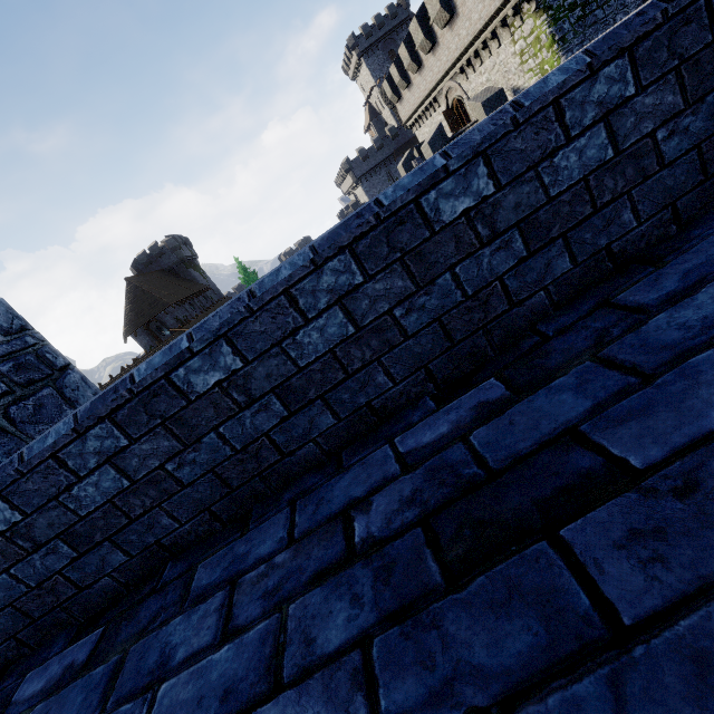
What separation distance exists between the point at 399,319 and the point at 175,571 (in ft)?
6.29

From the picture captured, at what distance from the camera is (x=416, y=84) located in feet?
87.3

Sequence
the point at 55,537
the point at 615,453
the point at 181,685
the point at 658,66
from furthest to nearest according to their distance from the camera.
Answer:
the point at 55,537 > the point at 658,66 > the point at 181,685 > the point at 615,453

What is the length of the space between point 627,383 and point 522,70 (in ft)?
74.7

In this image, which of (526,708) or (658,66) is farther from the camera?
(658,66)

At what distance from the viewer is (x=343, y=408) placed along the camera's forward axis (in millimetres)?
1977

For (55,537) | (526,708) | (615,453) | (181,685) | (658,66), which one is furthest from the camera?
(55,537)

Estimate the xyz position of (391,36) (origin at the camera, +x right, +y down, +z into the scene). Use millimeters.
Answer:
(5754, -54243, 60375)

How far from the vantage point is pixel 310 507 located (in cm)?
180

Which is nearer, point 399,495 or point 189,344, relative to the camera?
point 399,495

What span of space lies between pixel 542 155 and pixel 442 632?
1949 mm

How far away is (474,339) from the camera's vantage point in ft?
6.35

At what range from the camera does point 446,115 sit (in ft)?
83.5

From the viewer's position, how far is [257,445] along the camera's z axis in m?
1.99

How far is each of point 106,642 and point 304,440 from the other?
1.50 m

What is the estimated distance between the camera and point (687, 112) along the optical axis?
169 cm

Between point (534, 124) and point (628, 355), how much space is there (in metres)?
1.11

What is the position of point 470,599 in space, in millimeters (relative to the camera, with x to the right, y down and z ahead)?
(321, 688, 1012)

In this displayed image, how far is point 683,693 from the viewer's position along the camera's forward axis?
0.67 meters

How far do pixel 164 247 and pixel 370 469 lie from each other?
60.2 m

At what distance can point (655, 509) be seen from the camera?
37.3 inches

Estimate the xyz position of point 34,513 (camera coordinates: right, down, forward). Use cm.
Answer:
(-177, 86, 196)

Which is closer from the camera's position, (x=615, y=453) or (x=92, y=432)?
(x=615, y=453)
